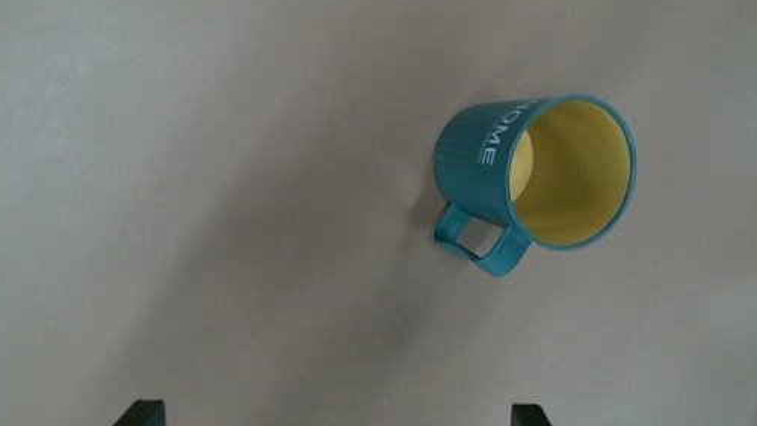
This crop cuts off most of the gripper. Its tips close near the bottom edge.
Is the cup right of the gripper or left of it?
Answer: Right
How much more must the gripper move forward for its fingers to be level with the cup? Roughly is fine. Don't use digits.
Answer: Nine inches
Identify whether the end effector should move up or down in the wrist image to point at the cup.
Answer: Up
